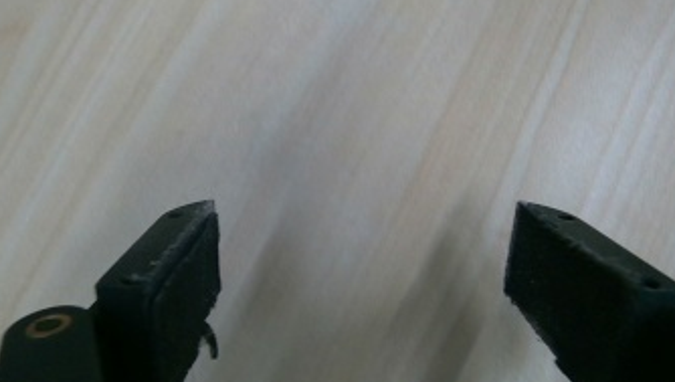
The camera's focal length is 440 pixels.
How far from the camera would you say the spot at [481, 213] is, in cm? Around 12.3 cm.
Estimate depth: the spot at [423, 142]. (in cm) Around 12.8 cm.
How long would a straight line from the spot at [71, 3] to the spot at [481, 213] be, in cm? Around 14.4 cm.
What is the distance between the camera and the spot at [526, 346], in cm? Around 11.6 cm.
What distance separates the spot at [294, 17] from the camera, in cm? Around 13.7 cm.
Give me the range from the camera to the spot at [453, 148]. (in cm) Around 12.7 cm.
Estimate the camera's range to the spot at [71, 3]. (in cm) Around 14.0 cm.
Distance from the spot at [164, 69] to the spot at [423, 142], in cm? Around 8.2 cm.
